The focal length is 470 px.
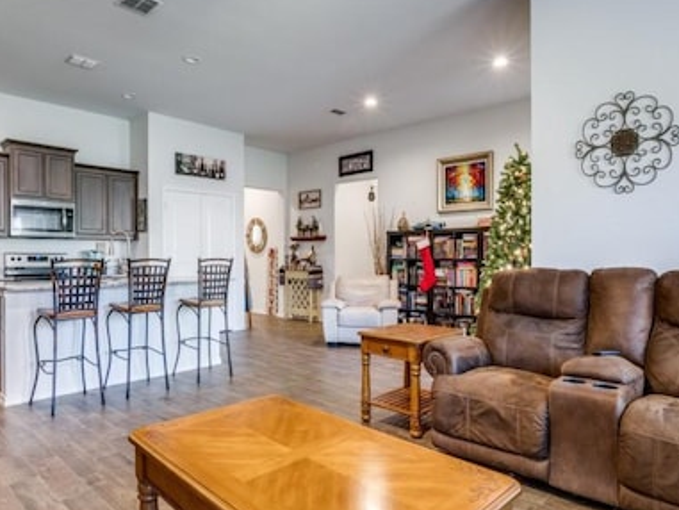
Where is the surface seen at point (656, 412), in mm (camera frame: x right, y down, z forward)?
(1381, 691, 2100)

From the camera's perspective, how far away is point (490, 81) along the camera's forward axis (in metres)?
5.34

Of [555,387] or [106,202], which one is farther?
[106,202]

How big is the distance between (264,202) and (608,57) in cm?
721

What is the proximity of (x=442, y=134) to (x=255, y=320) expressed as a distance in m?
4.45

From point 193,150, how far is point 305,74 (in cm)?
241

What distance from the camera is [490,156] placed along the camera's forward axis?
623cm

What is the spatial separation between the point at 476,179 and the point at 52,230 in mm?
5408

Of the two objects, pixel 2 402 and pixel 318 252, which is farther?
pixel 318 252

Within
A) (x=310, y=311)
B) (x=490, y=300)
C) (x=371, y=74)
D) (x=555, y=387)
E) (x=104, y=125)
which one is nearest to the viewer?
(x=555, y=387)

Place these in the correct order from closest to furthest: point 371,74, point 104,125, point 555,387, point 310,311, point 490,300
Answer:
point 555,387
point 490,300
point 371,74
point 104,125
point 310,311

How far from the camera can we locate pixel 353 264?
7781 mm

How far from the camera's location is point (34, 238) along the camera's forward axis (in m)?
5.49

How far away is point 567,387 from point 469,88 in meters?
4.19

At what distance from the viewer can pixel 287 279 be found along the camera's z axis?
8.52 m

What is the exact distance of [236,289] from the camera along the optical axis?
7.10 meters

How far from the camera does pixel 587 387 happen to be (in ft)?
7.41

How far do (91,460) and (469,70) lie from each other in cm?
484

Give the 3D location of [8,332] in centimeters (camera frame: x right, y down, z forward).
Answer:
(-259, 60, 352)

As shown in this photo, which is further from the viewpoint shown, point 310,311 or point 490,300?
point 310,311

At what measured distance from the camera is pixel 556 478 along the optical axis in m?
2.31

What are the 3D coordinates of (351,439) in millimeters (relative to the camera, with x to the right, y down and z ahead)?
(40, 672, 1696)

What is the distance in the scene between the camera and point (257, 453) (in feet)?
5.11
